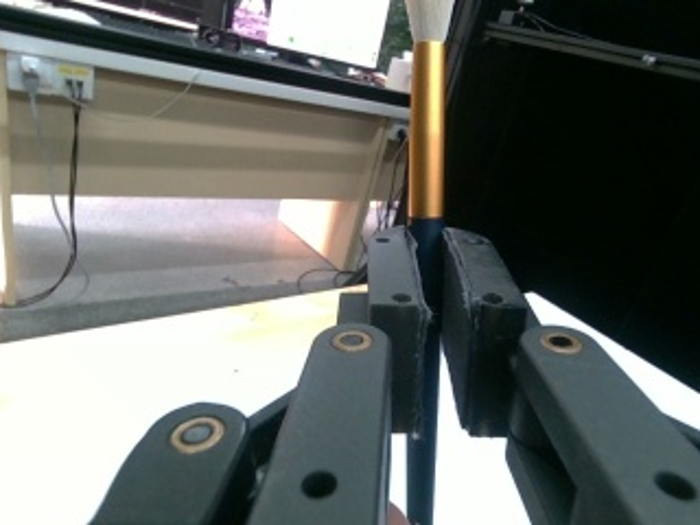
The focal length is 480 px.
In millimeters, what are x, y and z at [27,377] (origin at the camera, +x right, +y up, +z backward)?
(-204, -73, -312)

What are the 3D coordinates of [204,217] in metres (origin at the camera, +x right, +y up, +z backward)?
(-0.654, 0.203, -2.193)

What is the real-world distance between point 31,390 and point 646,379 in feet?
1.68

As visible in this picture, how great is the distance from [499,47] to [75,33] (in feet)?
3.36

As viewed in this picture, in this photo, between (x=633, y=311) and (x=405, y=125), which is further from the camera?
(x=405, y=125)

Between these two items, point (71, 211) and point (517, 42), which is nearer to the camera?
point (517, 42)

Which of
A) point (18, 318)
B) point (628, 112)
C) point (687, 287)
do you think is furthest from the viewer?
point (18, 318)

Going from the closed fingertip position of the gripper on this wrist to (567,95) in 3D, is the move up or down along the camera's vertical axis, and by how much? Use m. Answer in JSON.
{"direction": "up", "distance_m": 0.440}

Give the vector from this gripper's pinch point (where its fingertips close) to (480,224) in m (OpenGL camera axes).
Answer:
(0.381, 0.124, -1.312)

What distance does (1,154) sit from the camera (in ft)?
3.97

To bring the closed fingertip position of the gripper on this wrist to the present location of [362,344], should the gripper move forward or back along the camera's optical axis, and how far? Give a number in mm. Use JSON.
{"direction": "back", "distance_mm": 41}

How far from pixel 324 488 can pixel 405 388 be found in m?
0.03

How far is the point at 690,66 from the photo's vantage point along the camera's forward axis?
93.6 cm

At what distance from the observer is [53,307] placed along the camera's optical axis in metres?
1.42

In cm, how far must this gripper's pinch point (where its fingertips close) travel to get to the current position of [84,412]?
24.3

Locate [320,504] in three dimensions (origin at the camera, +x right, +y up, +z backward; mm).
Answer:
(-3, -24, -46)

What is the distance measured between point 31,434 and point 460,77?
1377 millimetres

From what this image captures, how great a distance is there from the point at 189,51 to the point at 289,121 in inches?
23.89

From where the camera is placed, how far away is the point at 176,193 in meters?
1.48

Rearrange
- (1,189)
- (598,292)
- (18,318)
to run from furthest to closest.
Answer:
1. (18,318)
2. (1,189)
3. (598,292)

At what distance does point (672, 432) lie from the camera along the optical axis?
0.05 m

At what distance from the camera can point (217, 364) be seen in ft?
1.19

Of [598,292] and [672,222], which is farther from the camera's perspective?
[598,292]

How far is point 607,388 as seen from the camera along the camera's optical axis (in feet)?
0.20

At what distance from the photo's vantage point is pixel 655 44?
105.8cm

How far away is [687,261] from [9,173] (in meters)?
1.64

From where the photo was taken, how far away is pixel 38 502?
223 millimetres
